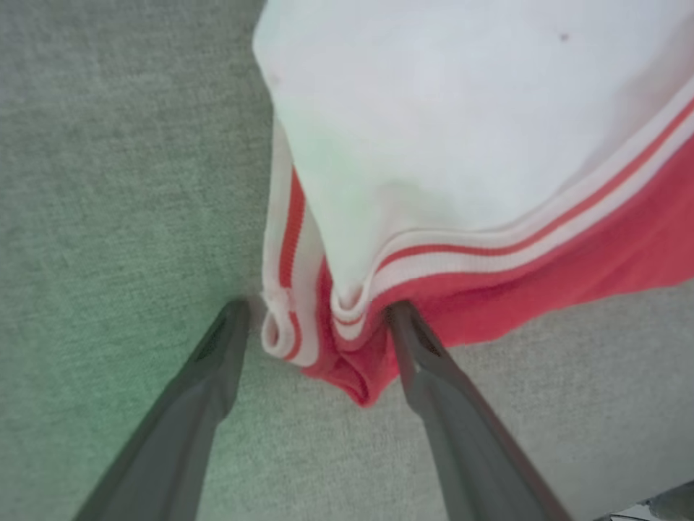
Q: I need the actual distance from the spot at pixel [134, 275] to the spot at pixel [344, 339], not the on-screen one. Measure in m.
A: 0.06 m
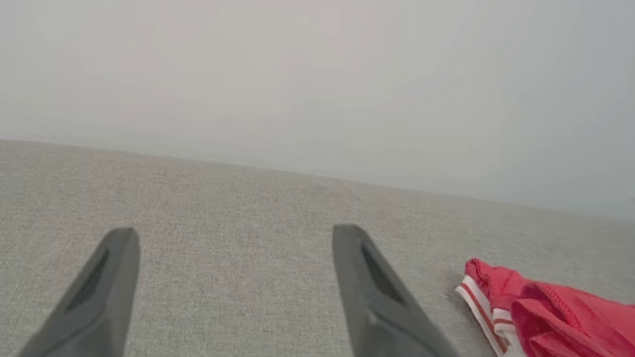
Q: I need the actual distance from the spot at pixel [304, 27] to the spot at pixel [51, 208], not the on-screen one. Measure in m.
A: 0.35 m
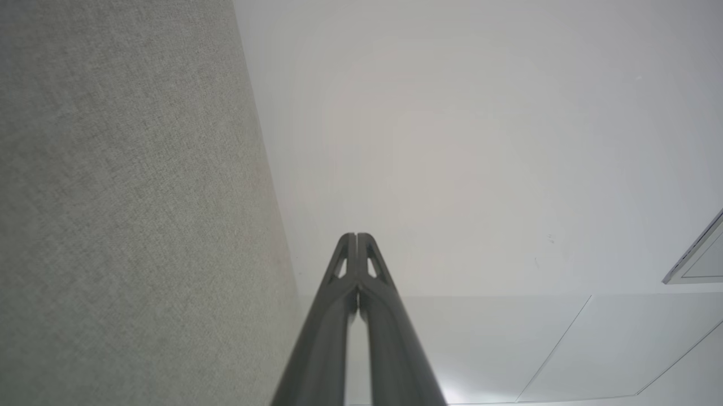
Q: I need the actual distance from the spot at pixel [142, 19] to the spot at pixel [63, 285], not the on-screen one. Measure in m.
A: 0.16 m
